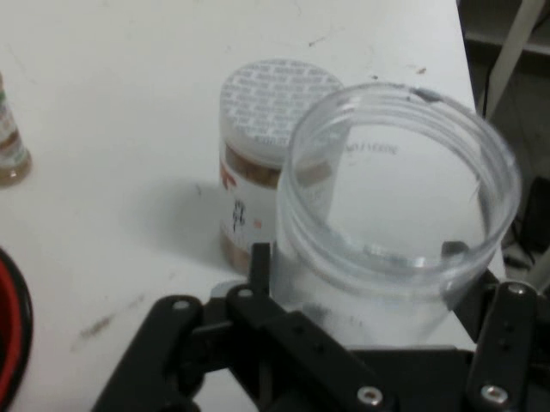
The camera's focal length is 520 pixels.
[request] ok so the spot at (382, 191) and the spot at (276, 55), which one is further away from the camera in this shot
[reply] spot at (276, 55)
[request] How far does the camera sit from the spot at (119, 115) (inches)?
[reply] 16.0
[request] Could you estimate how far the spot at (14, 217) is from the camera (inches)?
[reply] 13.3
